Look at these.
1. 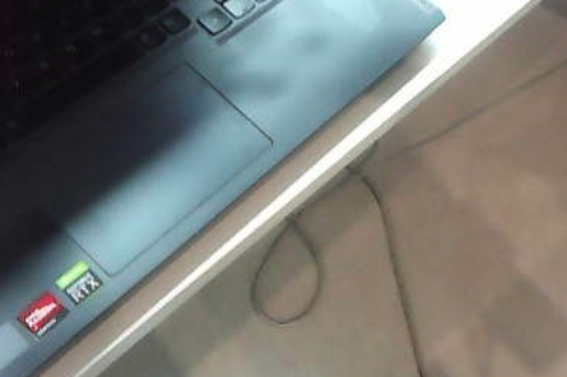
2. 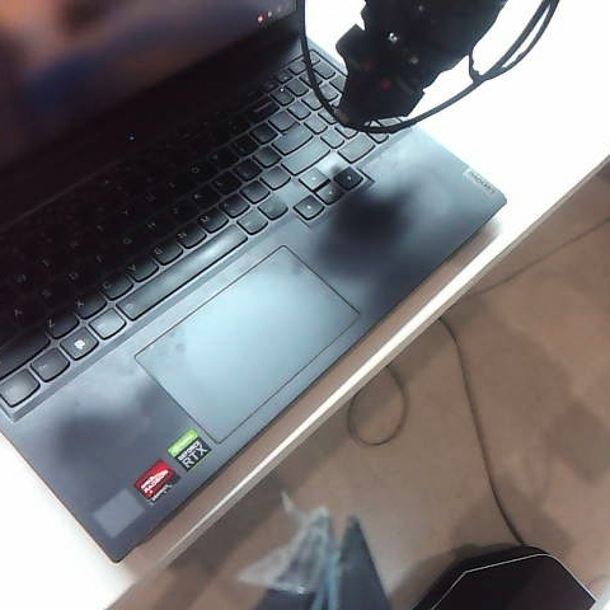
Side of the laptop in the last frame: left.
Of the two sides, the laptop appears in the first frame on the left.
